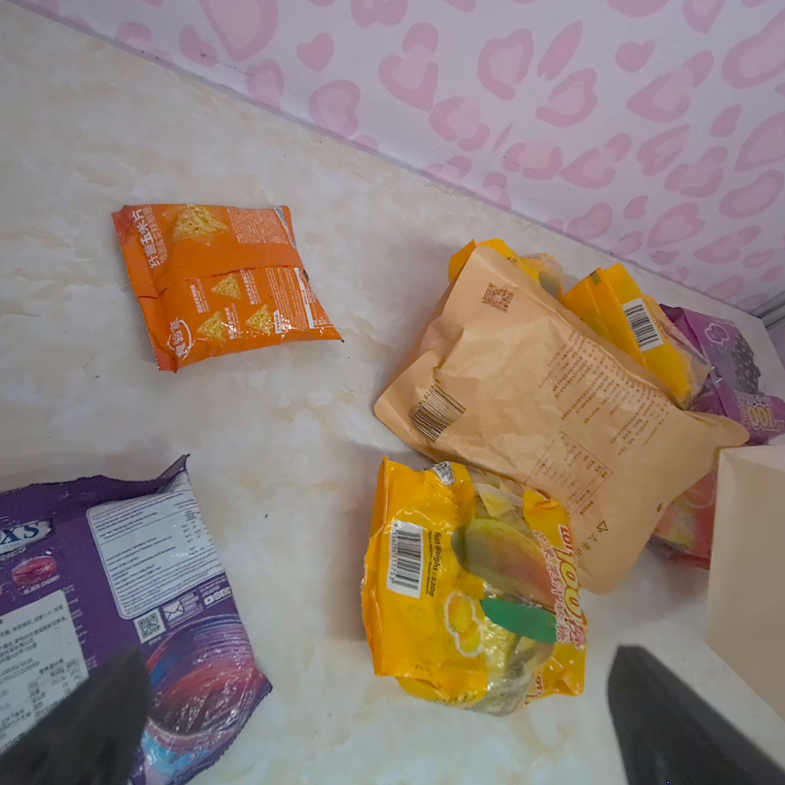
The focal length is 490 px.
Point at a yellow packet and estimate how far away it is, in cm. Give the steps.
Position in the image: (609, 302)
Edges: (586, 278), (703, 383)
Apparent size = sqrt((703 - 586)**2 + (383 - 278)**2) = 157 px
Physical size ~ 15.3 cm
Depth = focal length * physical size / apparent size = 490 * 15.3 / 157 = 47.8 cm
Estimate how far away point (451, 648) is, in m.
0.30
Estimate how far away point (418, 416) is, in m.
0.38
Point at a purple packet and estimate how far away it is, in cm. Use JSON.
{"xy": [60, 573], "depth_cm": 24.5}
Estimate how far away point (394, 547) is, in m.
0.32
